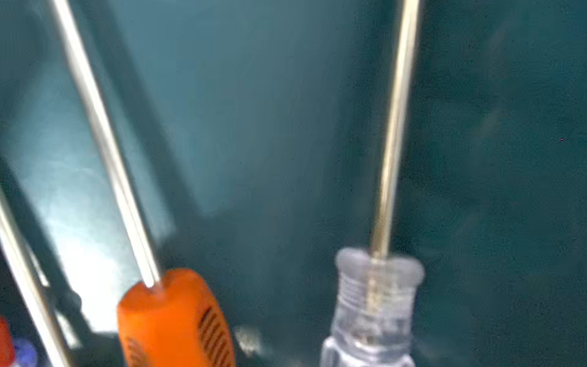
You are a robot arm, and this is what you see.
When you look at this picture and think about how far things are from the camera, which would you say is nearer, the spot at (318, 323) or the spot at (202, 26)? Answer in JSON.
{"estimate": "spot at (202, 26)"}
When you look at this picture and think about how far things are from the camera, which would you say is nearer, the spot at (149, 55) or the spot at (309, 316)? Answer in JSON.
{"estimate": "spot at (149, 55)"}
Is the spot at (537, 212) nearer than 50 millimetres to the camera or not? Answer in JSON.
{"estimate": false}
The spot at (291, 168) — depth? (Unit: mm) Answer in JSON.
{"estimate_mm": 86}
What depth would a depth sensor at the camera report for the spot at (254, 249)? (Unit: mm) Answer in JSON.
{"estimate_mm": 92}
